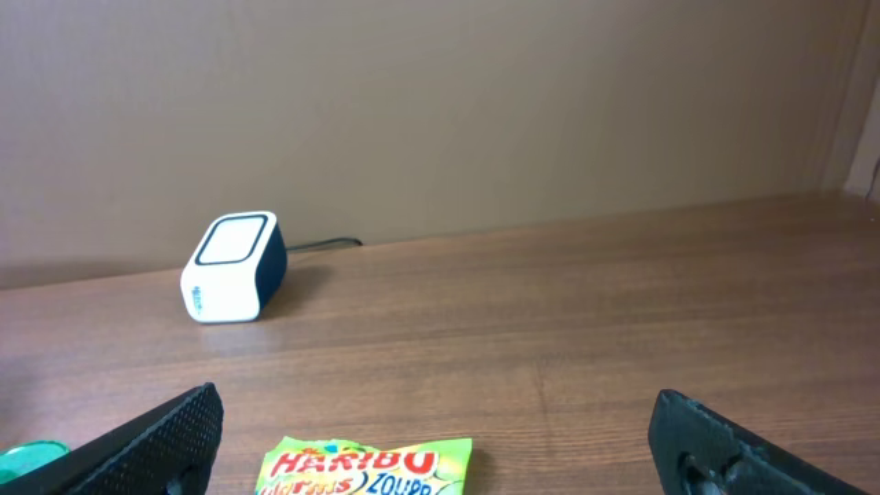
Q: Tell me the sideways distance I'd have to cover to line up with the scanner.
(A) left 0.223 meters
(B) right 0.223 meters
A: A
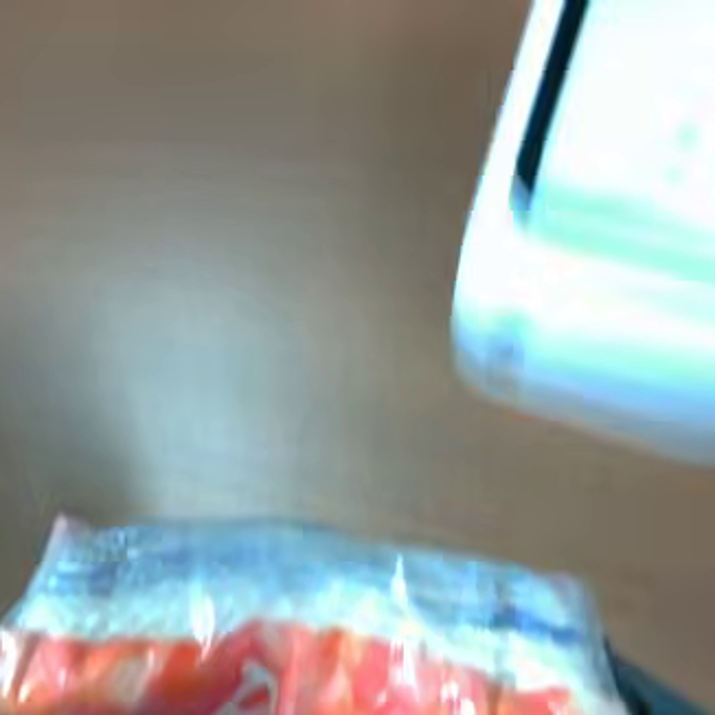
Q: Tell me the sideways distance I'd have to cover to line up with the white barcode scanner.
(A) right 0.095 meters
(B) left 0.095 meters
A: A
